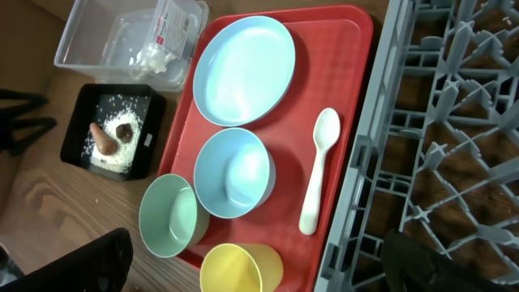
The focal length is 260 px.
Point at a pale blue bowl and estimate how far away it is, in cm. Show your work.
Position in the image: (235, 169)
Edges: (197, 195), (266, 150)
Size in the image = sqrt((266 - 197)^2 + (195 - 150)^2) = 82 px
Physical size: about 11.6 cm
Distance = focal length * physical size / size in the image = 260 * 11.6 / 82 = 36.8 cm
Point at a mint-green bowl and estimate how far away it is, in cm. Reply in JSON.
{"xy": [173, 216], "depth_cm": 42.5}
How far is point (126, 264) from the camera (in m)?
0.092
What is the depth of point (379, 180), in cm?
29.0
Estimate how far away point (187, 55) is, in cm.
48.5
